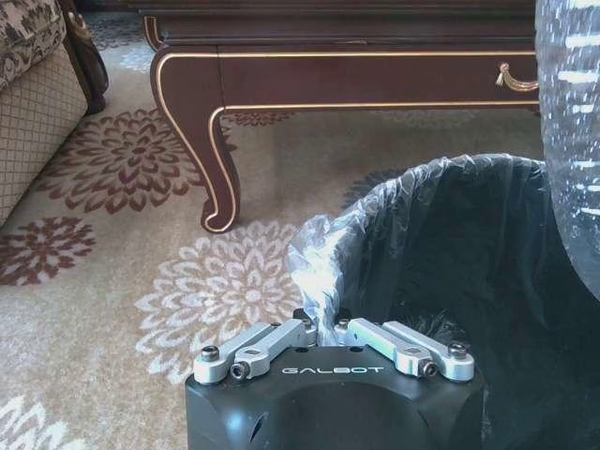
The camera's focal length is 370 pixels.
In camera coordinates, the surface at [106, 181] has a depth of 1035 millimeters.
The surface at [493, 22] lies at a distance from the surface at [281, 128] of about 769 millimeters.
Of the surface at [202, 283] and the surface at [493, 22], the shallower in depth is the surface at [493, 22].
The depth of the surface at [281, 128] is 1269 millimeters.
Weighing the surface at [519, 135] against the surface at [457, 16] for camera distance, the nearer is the surface at [457, 16].
From the lens, the surface at [381, 151] is about 1173 millimeters away.
